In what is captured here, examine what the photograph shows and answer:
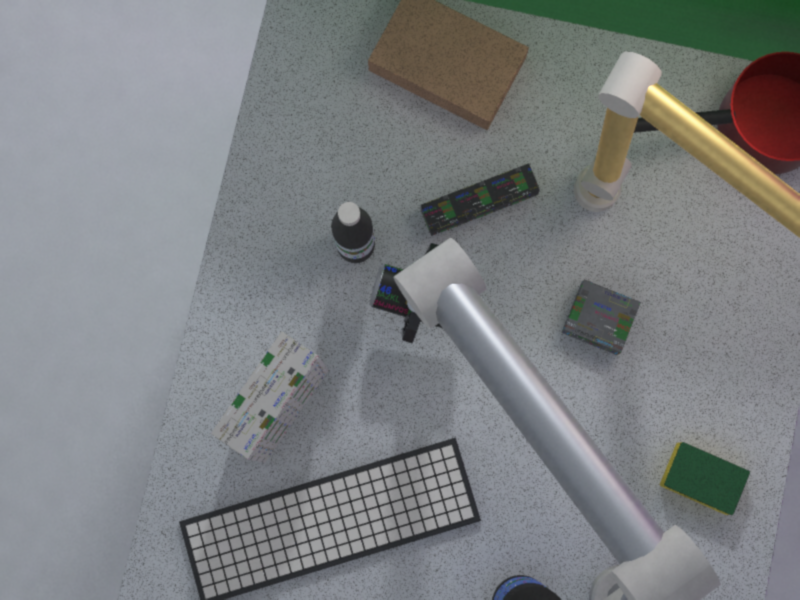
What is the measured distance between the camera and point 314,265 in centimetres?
197.2

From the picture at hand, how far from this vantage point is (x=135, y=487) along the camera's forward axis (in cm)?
273.7

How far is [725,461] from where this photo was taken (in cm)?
188.5

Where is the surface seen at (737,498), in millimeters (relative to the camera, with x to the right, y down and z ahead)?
(498, 293, 1877)

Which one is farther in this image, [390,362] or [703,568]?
[390,362]

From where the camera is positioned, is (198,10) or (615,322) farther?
(198,10)

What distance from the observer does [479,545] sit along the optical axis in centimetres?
190.8

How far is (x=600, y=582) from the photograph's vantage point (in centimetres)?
186.5

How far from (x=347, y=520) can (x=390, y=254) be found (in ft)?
1.351

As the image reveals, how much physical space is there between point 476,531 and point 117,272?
48.42 inches

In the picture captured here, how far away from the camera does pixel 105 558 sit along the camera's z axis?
8.910 feet

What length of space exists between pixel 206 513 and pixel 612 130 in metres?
0.825

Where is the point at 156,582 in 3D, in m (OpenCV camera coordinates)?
(-0.365, 0.423, 1.904)

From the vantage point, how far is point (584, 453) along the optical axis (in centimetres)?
138.1

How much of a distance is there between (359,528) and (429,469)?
136 millimetres

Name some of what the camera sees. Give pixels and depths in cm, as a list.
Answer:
- bottle (353,233): 180.4 cm
- sponge (705,478): 188.2 cm

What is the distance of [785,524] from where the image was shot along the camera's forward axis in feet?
8.913

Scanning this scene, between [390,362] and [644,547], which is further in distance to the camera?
[390,362]
